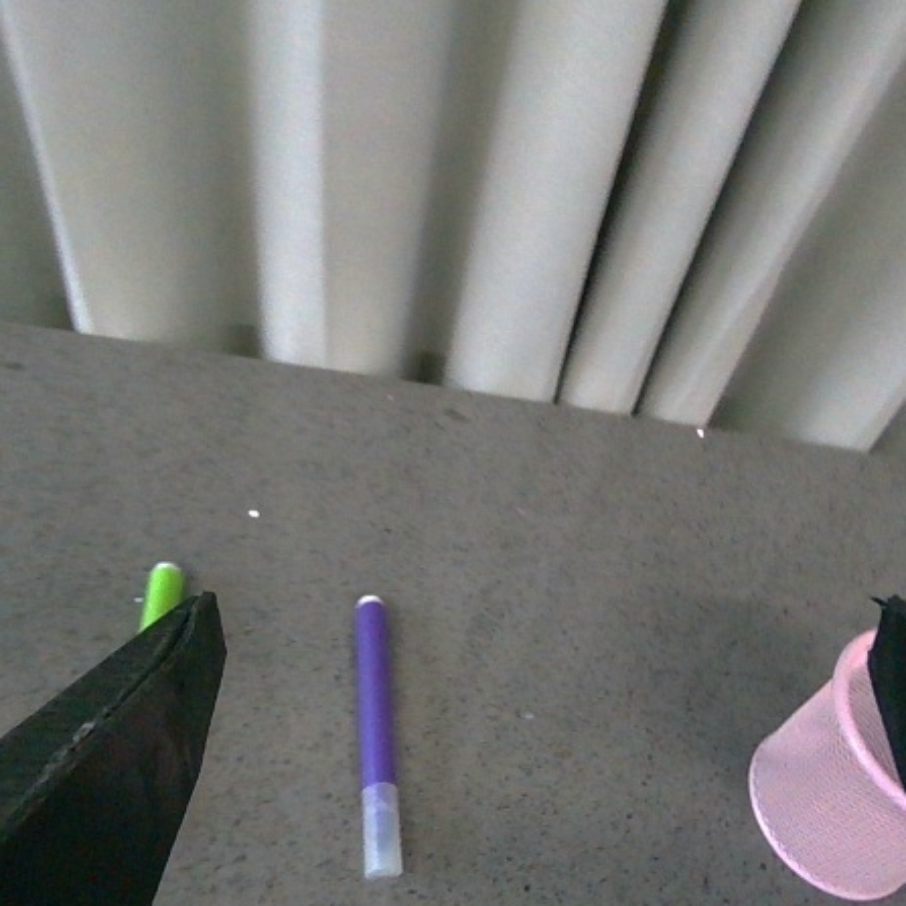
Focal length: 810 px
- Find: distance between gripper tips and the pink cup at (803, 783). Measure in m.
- 0.301 m.
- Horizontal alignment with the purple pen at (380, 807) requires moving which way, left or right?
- I'm going with left.
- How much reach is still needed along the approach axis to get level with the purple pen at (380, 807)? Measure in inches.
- The purple pen at (380, 807) is 5.7 in ahead.
